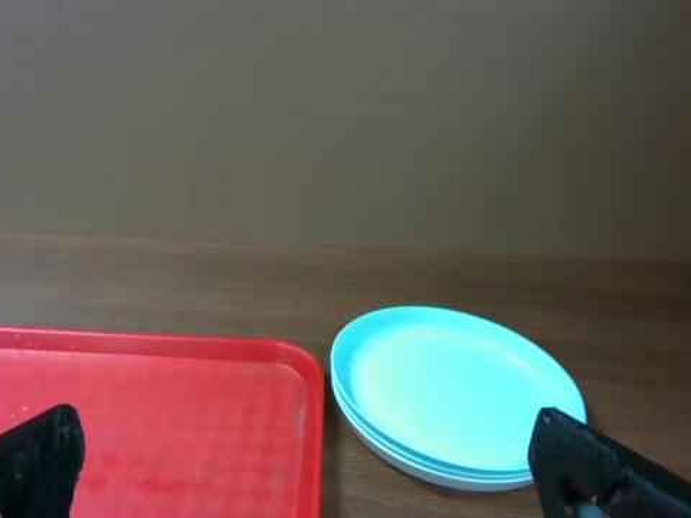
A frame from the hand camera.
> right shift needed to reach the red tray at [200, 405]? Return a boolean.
false
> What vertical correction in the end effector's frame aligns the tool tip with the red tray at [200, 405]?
down 176 mm
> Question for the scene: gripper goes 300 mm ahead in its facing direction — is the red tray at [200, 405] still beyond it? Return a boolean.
false
